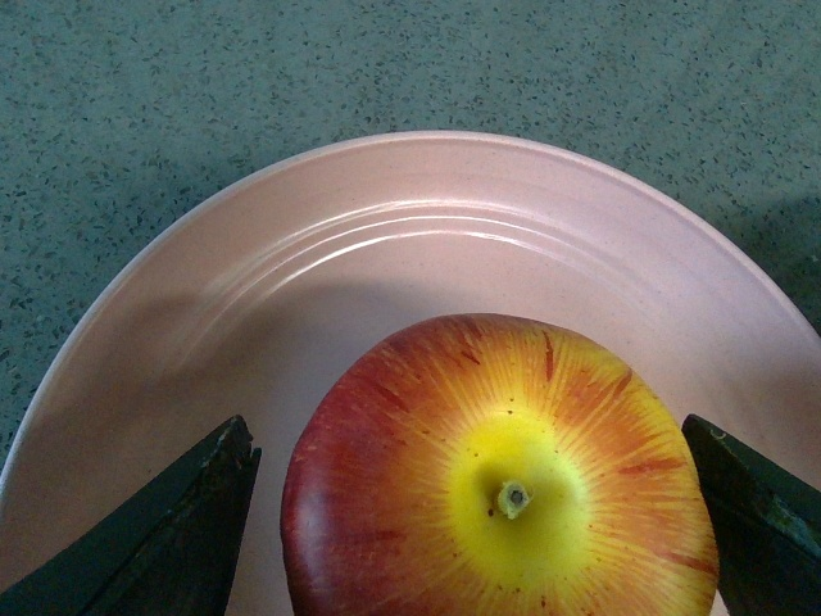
State the lateral offset of the plate at (386, 245) with respect to the gripper tips.
left 1.5 cm
Along the direction of approach, how far does the plate at (386, 245) lie ahead of the tips?
Options: 6.1 cm | 1.7 cm | 3.2 cm
6.1 cm
What is the Euclidean distance from the gripper fingertips to the apple at (513, 476)?
Options: 5.2 cm | 3.0 cm
3.0 cm
